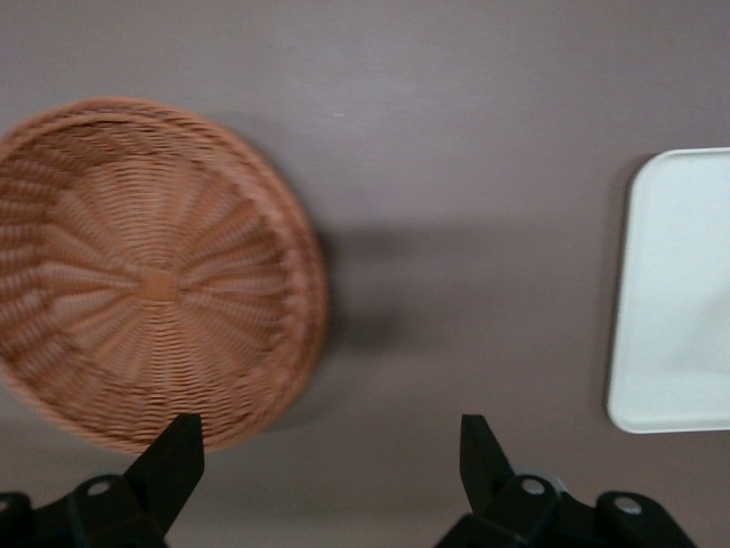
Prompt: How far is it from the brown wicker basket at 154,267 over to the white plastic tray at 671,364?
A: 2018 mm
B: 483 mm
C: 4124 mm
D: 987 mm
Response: B

